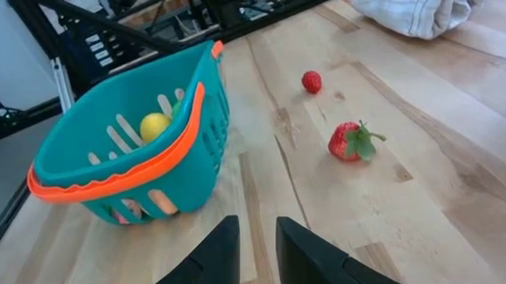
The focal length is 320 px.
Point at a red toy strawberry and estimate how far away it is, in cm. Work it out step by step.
Position in the image: (350, 146)
Endpoints: (335, 129), (371, 154)
Span in the image = √((371 - 335)² + (154 - 129)²) = 44 px
Physical span ≈ 3.7 cm
Distance from the camera = focal length · physical span / span in the image = 320 · 3.7 / 44 = 26.9 cm
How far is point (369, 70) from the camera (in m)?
0.385
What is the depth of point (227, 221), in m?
0.096
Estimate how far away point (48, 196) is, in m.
0.250
